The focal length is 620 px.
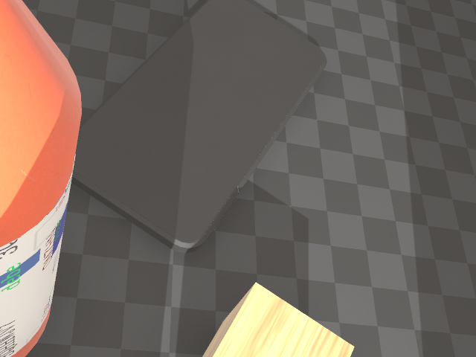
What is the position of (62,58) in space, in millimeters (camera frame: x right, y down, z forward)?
(-40, -27, 141)

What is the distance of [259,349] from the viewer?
21.1 cm

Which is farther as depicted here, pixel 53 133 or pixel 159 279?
pixel 159 279

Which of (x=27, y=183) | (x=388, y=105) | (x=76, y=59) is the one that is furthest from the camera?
(x=388, y=105)

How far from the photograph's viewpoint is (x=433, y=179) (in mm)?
337

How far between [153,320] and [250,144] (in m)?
0.098

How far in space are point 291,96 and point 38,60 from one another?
215 millimetres

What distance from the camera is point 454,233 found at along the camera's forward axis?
32.1cm

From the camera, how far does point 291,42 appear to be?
0.348 m

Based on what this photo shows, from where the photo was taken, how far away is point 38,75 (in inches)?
4.85

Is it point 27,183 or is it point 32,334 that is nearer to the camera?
point 27,183

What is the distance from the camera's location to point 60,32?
0.313 m

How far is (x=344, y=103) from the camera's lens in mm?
348

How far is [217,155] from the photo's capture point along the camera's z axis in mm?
291

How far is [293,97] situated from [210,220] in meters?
0.092

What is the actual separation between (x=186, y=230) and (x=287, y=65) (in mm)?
121

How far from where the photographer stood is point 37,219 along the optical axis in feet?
0.465

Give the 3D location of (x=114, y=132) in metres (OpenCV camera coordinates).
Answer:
(-0.056, -0.021, 0.281)

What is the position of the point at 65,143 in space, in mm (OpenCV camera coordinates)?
(-37, -7, 134)

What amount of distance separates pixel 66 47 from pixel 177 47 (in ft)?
0.181

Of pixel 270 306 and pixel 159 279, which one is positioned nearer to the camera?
pixel 270 306

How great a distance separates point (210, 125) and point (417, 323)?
13.4 cm

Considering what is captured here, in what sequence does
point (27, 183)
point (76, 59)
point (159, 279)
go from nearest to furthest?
point (27, 183)
point (159, 279)
point (76, 59)
